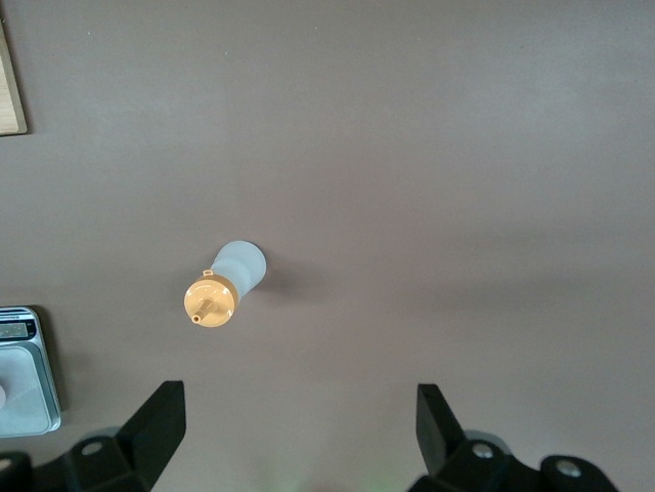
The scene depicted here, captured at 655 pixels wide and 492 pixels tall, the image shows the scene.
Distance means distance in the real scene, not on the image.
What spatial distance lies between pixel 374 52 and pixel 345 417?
52.9 cm

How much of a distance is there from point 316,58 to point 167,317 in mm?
419

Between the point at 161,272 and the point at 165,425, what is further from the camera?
the point at 161,272

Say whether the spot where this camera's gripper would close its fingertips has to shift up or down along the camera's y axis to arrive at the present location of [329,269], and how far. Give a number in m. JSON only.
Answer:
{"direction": "up", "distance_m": 0.029}

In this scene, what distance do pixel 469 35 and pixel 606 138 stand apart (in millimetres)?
228

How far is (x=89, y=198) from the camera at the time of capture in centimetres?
54.9

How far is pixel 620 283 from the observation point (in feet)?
1.848

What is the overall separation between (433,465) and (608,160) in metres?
0.557

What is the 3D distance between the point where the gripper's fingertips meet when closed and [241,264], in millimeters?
336

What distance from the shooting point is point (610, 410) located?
611 mm

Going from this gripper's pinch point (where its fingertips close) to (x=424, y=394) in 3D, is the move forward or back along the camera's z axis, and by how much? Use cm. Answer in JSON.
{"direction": "back", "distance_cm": 2.3}

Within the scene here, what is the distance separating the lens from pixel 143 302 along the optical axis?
0.583 metres

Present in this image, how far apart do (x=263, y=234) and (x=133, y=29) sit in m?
0.307

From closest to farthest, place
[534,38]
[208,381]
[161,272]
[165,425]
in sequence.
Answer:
1. [165,425]
2. [534,38]
3. [161,272]
4. [208,381]

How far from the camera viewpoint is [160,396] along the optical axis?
0.445 ft

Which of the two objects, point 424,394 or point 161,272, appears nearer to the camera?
point 424,394

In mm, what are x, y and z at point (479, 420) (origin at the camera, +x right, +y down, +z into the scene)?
(235, 272, 618)

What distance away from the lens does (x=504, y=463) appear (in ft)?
0.329

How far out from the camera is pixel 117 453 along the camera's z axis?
4.25 inches

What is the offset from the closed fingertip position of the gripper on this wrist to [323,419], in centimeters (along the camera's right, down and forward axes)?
(0.1, 21.1, 45.8)

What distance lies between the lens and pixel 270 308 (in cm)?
58.0

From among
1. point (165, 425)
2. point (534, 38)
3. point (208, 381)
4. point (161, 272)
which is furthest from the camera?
point (208, 381)

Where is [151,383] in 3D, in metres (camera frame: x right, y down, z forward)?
(-0.277, 0.212, 0.613)

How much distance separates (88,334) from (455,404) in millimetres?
573

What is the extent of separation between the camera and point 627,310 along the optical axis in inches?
22.53

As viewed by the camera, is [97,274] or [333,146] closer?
[333,146]

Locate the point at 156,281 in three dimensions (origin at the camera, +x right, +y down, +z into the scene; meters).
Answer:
(-0.253, 0.049, 0.575)
